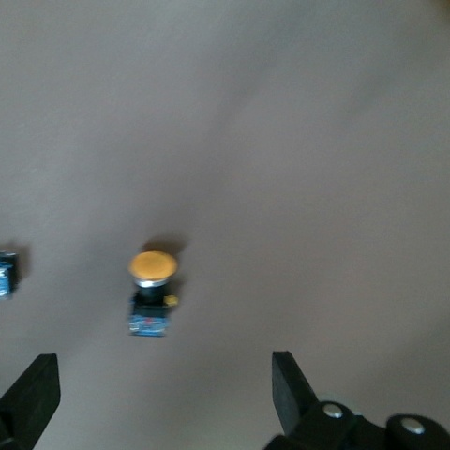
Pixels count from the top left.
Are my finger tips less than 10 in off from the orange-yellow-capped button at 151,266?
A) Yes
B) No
A
